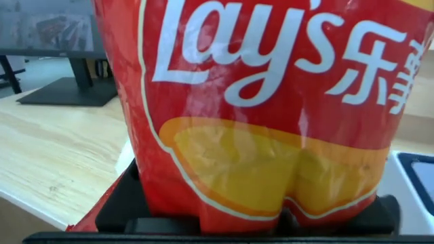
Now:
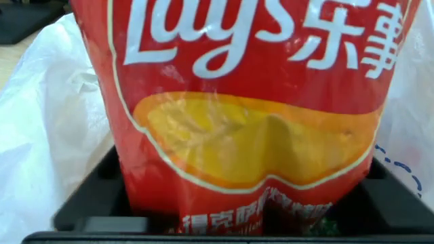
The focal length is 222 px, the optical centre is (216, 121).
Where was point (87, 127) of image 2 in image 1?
hidden
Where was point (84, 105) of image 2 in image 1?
hidden
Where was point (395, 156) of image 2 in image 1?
hidden
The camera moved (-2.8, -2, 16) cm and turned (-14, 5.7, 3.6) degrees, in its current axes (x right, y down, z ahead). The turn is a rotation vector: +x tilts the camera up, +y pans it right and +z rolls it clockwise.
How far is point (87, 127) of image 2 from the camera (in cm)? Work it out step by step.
Match in image 1: hidden, so can't triangulate
Depth by eye ≈ 15.2 cm
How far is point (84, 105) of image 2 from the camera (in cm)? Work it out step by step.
Match in image 1: hidden, so can't triangulate
Depth by eye ≈ 15.7 cm
